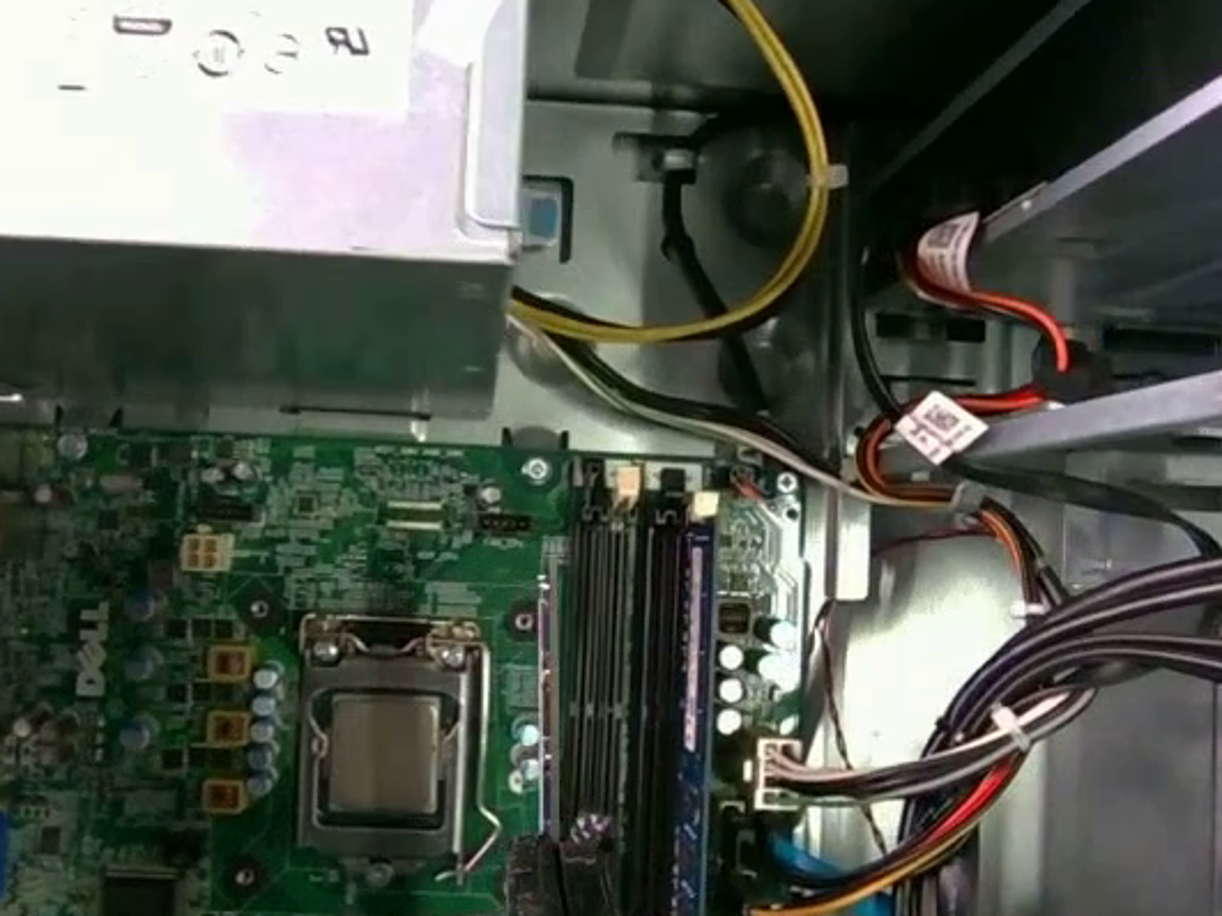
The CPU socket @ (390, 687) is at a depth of 25.3 cm.
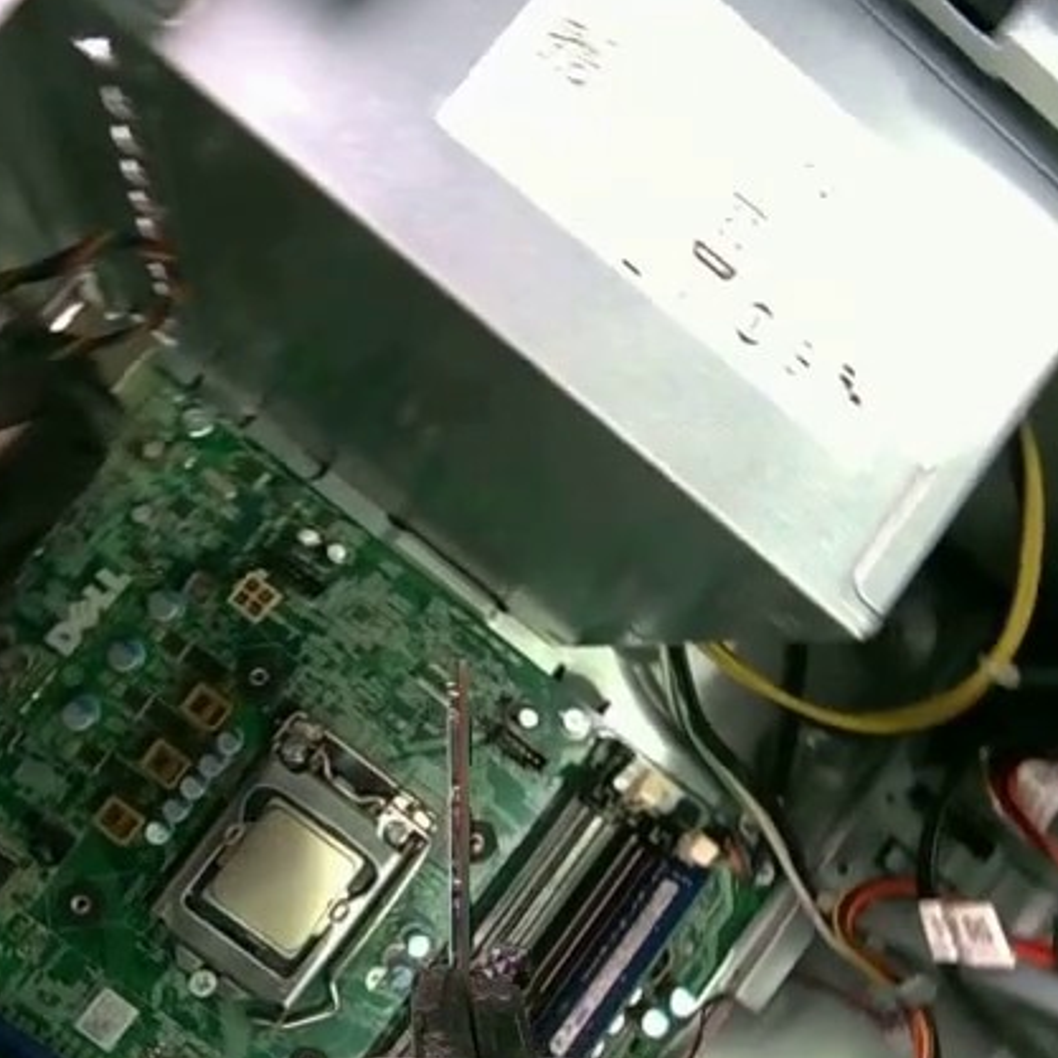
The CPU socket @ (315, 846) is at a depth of 26.6 cm.
